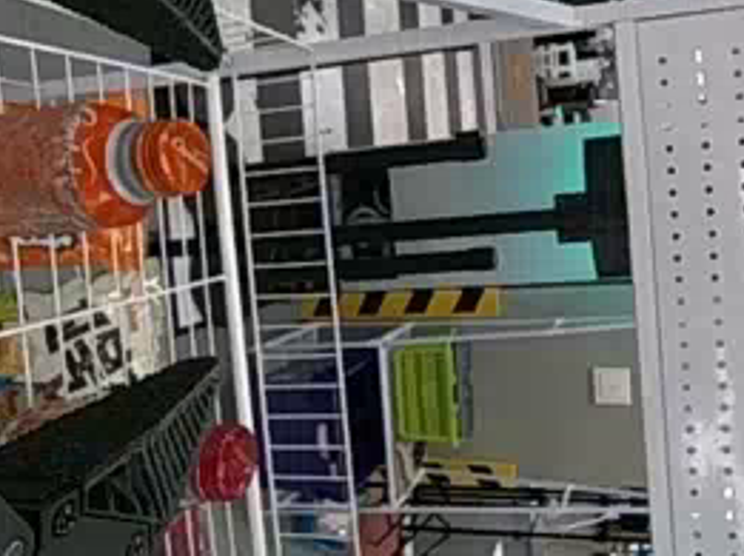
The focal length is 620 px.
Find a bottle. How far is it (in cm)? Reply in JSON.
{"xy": [55, 169], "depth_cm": 28.4}
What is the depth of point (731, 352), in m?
0.453
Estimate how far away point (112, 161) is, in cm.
29.0
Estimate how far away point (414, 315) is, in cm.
218.6
